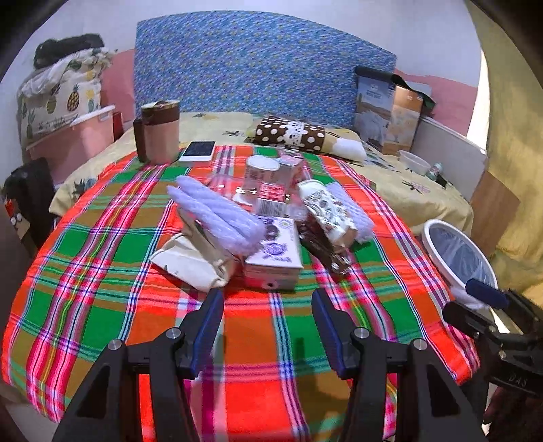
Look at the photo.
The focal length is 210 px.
Question: Along the viewing direction, how far away is the purple-and-white carton at pixel column 275, row 252 in millimetres? Digits only.
Answer: 186

Question: I'd like to know the distance between the purple-and-white carton at pixel column 275, row 252 and the brown wrapper at pixel column 322, row 252. Answer in millimetres. Digits only.
Answer: 71

Question: Quick one: depth of the plaid blanket at pixel column 102, row 272 in millimetres? Digits only.
Answer: 173

Question: point column 177, row 119 or the can at pixel column 261, row 170 nearer to camera
Answer: can at pixel column 261, row 170

Question: how far is the blue headboard at pixel column 258, row 61 from the dotted pillow at pixel column 288, row 134 in real life
Answer in millimetres. Digits only.
Answer: 804

Question: Give me the range from the camera to the patterned paper cup at pixel column 328, row 211. Answer in millimetres. Digits only.
Answer: 229

Question: Of the phone at pixel column 198, row 151 and the white-rimmed lined bin at pixel column 428, row 238, which lies nearer to the camera?
Answer: white-rimmed lined bin

Question: Depth estimate for the brown wrapper at pixel column 322, row 252, please. Answer in millimetres. Digits only.
Answer: 231

